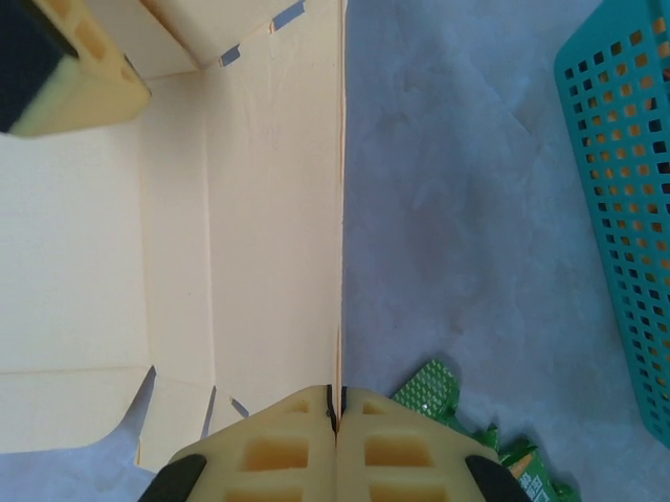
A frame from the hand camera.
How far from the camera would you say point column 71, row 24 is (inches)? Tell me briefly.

Somewhere near 4.3 inches.

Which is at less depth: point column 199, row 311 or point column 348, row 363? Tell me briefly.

Point column 199, row 311, it seems.

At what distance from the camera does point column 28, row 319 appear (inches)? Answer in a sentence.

It's 8.1 inches away.

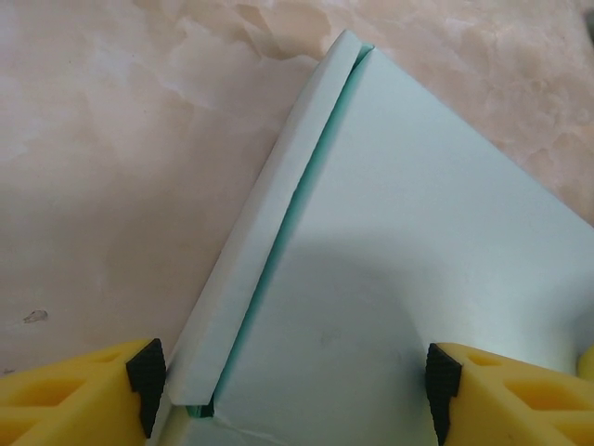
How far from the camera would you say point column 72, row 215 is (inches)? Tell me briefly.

Somewhere near 4.0 inches.

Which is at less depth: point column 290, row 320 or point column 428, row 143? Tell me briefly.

Point column 290, row 320, it seems.

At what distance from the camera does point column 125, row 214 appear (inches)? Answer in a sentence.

It's 4.2 inches away.

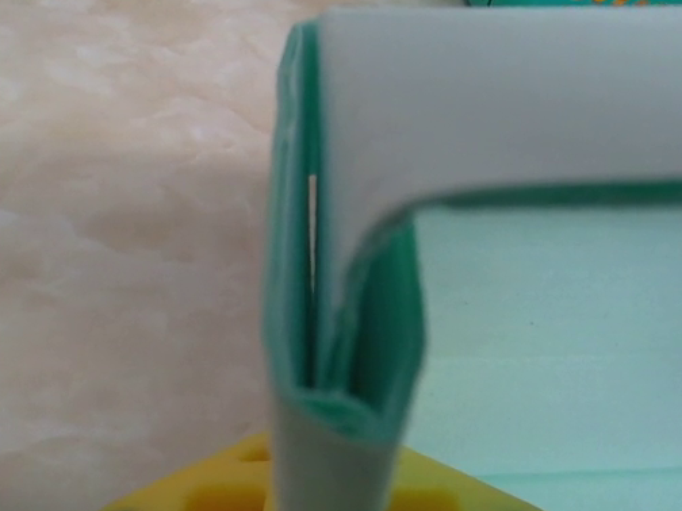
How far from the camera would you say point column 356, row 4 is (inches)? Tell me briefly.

Somewhere near 10.8 inches.

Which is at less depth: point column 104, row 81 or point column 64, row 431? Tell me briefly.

Point column 64, row 431, it seems.

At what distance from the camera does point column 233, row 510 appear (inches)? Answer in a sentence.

It's 2.8 inches away.

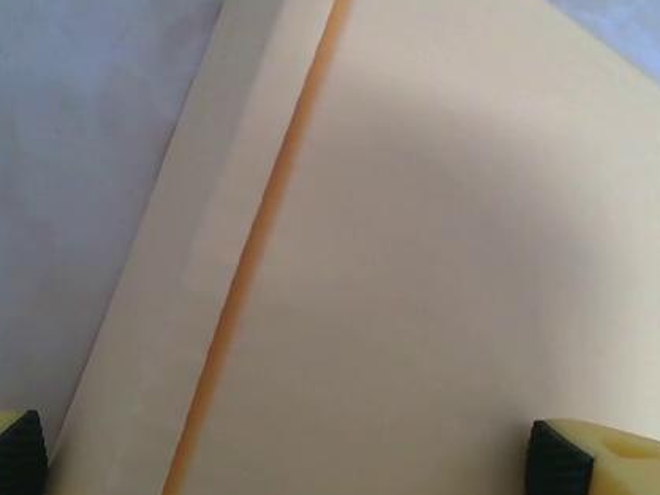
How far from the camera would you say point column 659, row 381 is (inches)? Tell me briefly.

Somewhere near 4.2 inches.

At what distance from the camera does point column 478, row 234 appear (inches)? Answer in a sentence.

It's 3.5 inches away.

